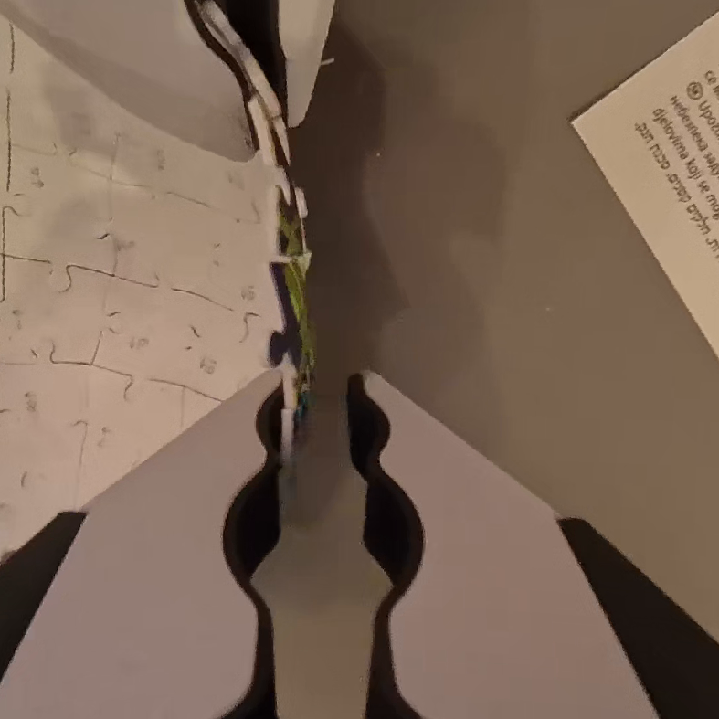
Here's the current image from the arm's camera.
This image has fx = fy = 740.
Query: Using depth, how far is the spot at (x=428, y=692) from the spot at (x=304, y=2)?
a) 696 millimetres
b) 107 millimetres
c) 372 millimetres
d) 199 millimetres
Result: b) 107 millimetres
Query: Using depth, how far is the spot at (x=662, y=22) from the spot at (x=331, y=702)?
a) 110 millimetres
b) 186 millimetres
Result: b) 186 millimetres
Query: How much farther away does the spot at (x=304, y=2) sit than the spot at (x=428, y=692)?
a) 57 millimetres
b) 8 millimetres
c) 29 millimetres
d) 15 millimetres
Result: a) 57 millimetres
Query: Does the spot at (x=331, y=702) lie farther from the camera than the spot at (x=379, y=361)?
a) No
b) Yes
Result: b) Yes
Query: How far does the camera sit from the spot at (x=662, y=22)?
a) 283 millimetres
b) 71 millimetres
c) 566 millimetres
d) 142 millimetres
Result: d) 142 millimetres
